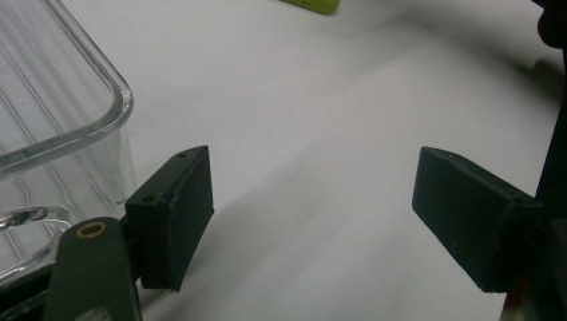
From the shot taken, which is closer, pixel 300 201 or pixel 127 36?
pixel 300 201

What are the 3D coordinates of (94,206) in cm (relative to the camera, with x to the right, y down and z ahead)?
(-7.4, 1.8, 11.3)

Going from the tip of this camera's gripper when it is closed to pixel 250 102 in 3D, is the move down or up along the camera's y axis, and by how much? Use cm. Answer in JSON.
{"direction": "up", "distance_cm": 4.0}

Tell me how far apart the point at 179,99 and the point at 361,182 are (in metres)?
0.11

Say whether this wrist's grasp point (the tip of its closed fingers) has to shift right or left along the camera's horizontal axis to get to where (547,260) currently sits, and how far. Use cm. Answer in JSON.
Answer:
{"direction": "right", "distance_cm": 4.5}

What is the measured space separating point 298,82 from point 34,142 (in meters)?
0.14

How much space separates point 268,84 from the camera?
0.597 ft

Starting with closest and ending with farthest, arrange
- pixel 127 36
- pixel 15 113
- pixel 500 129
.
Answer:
pixel 15 113, pixel 127 36, pixel 500 129

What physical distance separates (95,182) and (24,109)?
4.8 centimetres

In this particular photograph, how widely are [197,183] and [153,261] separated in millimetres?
23

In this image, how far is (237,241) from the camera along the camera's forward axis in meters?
0.12

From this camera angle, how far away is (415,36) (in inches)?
10.85

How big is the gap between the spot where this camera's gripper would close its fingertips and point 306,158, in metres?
0.05

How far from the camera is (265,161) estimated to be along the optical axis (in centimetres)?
15.1

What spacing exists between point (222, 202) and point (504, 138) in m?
0.23

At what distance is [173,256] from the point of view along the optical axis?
6.7cm

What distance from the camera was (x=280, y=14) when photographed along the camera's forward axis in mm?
229

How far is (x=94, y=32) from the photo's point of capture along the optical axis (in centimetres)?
16.2

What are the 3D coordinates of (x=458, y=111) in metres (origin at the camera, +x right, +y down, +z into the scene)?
(0.142, -0.039, 0.232)

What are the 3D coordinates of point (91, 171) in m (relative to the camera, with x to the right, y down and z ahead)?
(-0.080, 0.005, 0.120)

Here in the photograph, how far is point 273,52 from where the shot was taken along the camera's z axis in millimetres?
201

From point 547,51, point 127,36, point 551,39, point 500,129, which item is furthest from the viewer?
point 547,51

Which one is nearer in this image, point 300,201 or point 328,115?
point 300,201

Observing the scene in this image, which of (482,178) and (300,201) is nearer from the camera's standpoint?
(482,178)

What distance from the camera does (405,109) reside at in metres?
0.21

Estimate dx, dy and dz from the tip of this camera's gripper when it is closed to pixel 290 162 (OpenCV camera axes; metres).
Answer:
(-0.006, -0.005, 0.044)

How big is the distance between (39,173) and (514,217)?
156mm
